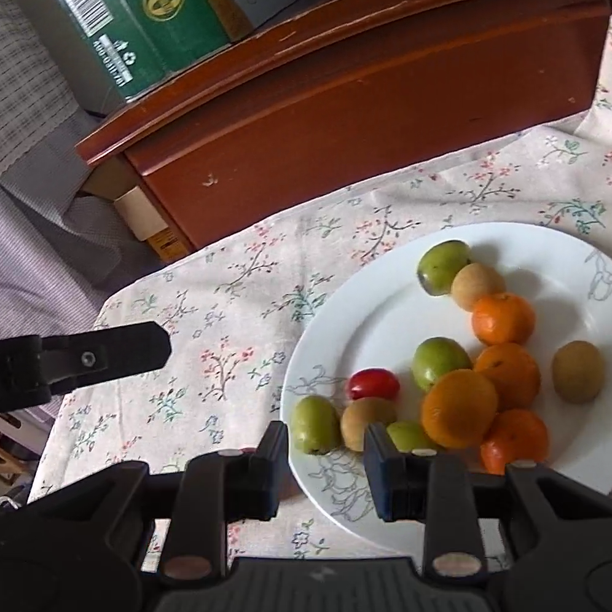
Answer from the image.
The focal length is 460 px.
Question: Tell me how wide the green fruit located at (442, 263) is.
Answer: 2.2 centimeters

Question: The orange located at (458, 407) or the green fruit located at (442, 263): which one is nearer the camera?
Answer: the orange

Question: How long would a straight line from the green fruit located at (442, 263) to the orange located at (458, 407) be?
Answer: 10.6 centimeters

